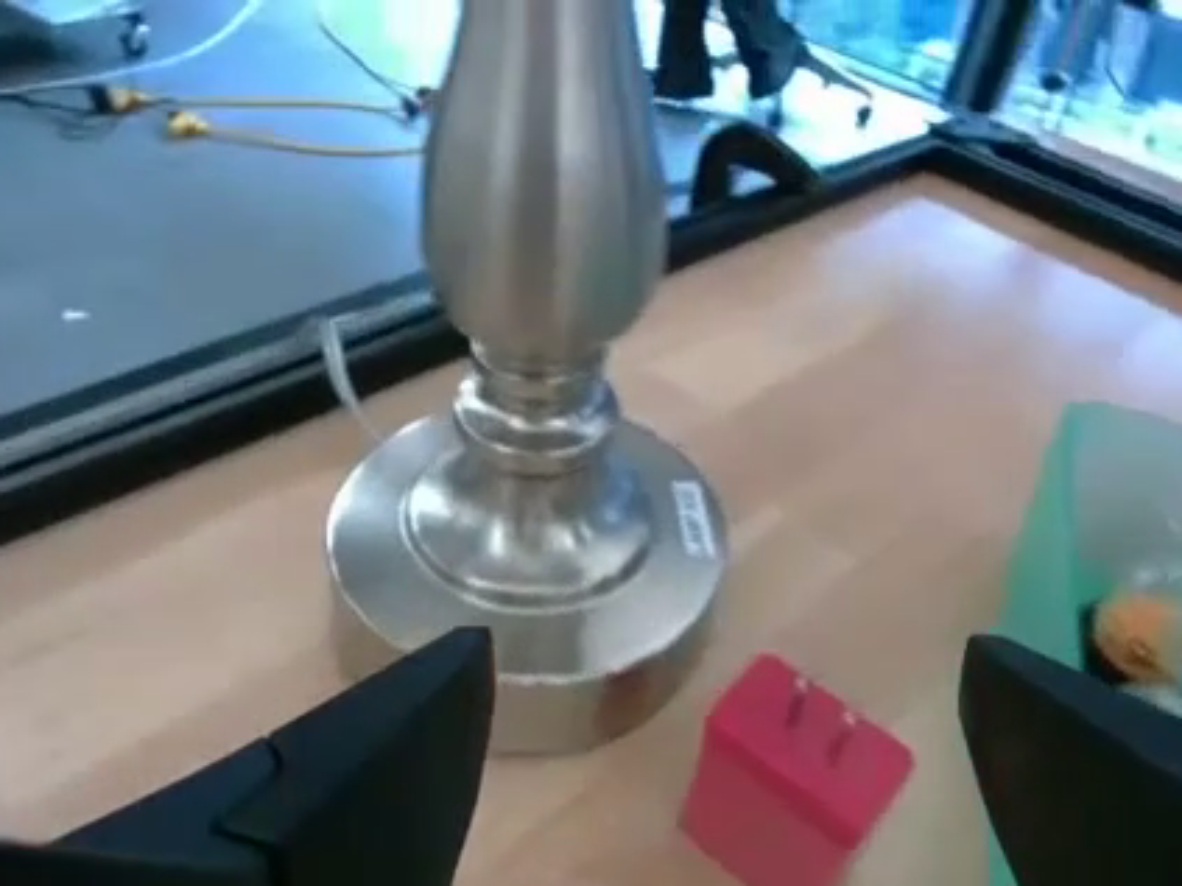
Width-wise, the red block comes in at 4.3 centimetres.
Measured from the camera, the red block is 20.9 centimetres away.
